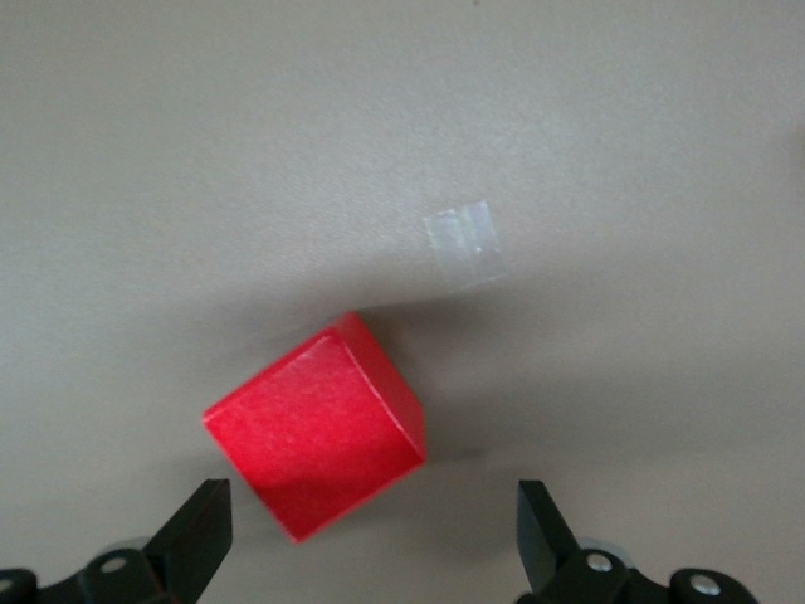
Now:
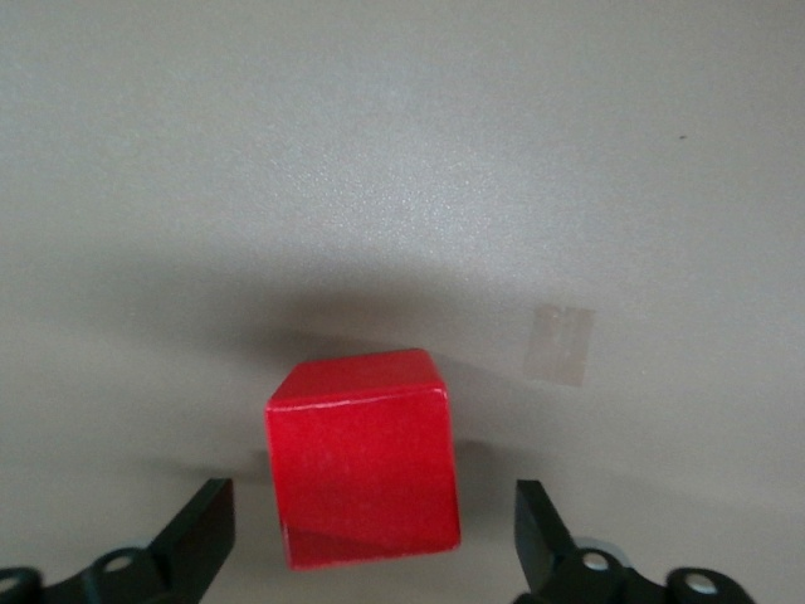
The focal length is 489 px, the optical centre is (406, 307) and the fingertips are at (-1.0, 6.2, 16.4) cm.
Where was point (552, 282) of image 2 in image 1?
[430, 194]
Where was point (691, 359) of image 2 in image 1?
[597, 195]
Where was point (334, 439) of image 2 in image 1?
[267, 418]
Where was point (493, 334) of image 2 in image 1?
[401, 266]
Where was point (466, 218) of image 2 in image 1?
[322, 181]
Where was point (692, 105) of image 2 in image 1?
out of view
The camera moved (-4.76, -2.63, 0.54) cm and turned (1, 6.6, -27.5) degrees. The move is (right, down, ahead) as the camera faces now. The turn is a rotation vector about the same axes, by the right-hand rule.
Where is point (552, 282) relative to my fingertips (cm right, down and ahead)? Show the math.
Match in image 1: (430, 194)
Lens distortion: small
Without the rotation = (430, 194) rotated by (-1, -6.6, 27.5) degrees = (423, 214)
Parallax in x = 423 - 552 = -129 px
Pixels from centre = 423 - 406 = 17 px
Depth = (focal length * move right - pixels from centre * move ahead) / parallax = (489 * (-4.76) - 17 * 0.54) / (-129) = (-2327.64 - 9.18) / (-129) = -2336.82 / (-129) = 18.1 cm
Right of the camera = (x - centre x) * depth / focal length = (552 - 406) * 18.1 / 489 = 5.4 cm
Down from the camera = (y - centre y) * depth / focal length = (282 - 307) * 18.1 / 489 = -0.9 cm
From the fingertips = (right, down, depth) - fingertips = (5.4, -0.9, 18.1) - (-1.0, 6.2, 16.4) = (6.4, -7.1, 1.7) cm
Would closing now pinch that exact spot? no
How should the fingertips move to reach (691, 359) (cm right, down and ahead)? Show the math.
Match in image 1: (597, 195)
Lens distortion: small
Without the rotation = (597, 195) rotated by (-1, -6.6, 27.5) degrees = (563, 291)
Parallax in x = 563 - 691 = -128 px
Pixels from centre = 563 - 406 = 157 px
Depth = (focal length * move right - pixels from centre * move ahead) / parallax = (489 * (-4.76) - 157 * 0.54) / (-128) = (-2327.64 - 84.78) / (-128) = -2412.42 / (-128) = 18.8 cm
Right of the camera = (x - centre x) * depth / focal length = (691 - 406) * 18.8 / 489 = 11.0 cm
Down from the camera = (y - centre y) * depth / focal length = (359 - 307) * 18.8 / 489 = 2.0 cm
From the fingertips = (right, down, depth) - fingertips = (11.0, 2.0, 18.8) - (-1.0, 6.2, 16.4) = (12.0, -4.2, 2.4) cm
Would closing now pinch that exact spot? no
